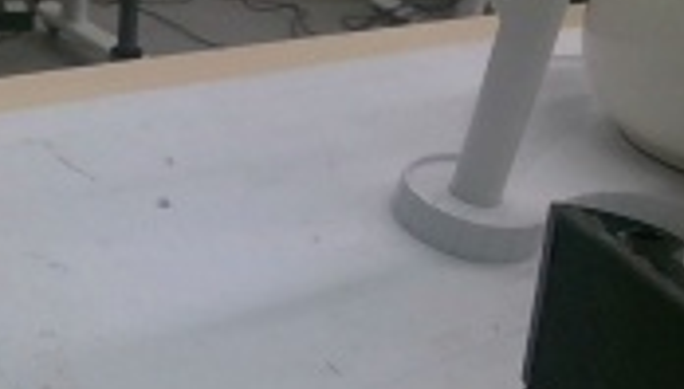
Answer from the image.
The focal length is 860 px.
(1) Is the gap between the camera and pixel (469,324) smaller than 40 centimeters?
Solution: Yep.
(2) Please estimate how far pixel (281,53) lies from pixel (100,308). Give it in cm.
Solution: Roughly 25.2 centimeters.
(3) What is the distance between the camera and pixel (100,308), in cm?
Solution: Roughly 26.4 centimeters.
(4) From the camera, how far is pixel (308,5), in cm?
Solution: Roughly 265.4 centimeters.
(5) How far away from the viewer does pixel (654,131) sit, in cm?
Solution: Roughly 39.6 centimeters.
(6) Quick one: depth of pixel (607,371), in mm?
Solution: Roughly 96 millimeters.
